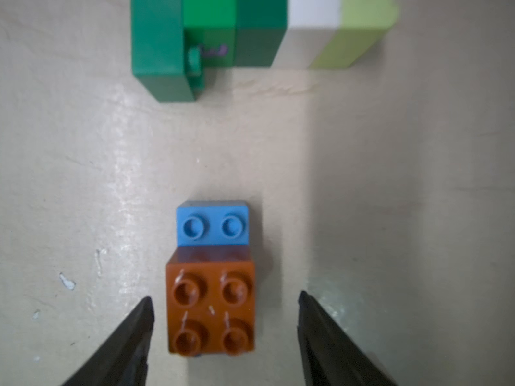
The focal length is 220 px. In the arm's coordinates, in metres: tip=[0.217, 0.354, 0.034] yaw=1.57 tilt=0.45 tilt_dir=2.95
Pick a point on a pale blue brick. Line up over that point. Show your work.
Pale blue brick: pixel (212, 226)
Going straight down, the gripper lands at: (228, 314)
Gap right in the image: about -0.007 m
Gap up in the image: about 0.036 m
Image right, in the arm's axes = (cos(yaw), sin(yaw)) = (cos(1.57), sin(1.57)) = (0.001, 1.000)
Image up, in the arm's axes = (-sin(yaw), cos(yaw)) = (-1.000, 0.001)
Move = gap right * image right + gap up * image up = -0.007 * (0.001, 1.000) + 0.036 * (-1.000, 0.001) = (-0.036, -0.007) m
Goal = tip + move = (0.217, 0.354) + (-0.036, -0.007) = (0.181, 0.347) m
Length of the move = sqrt((-0.036)^2 + (-0.007)^2) = 0.037 m
Lined up before the move (within 0.02 m)? 0.037 >= 0.02, so no
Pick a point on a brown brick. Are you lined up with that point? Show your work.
Brown brick: pixel (211, 306)
Going straight down, the gripper lands at: (228, 314)
Gap right in the image: about -0.007 m
Gap up in the image: about 0.012 m
Image right, in the arm's axes = (cos(yaw), sin(yaw)) = (cos(1.57), sin(1.57)) = (0.001, 1.000)
Image up, in the arm's axes = (-sin(yaw), cos(yaw)) = (-1.000, 0.001)
Move = gap right * image right + gap up * image up = -0.007 * (0.001, 1.000) + 0.012 * (-1.000, 0.001) = (-0.012, -0.007) m
Goal = tip + move = (0.217, 0.354) + (-0.012, -0.007) = (0.205, 0.347) m
Length of the move = sqrt((-0.012)^2 + (-0.007)^2) = 0.014 m
Lined up (within 0.02 m)? 0.014 < 0.02, so yes
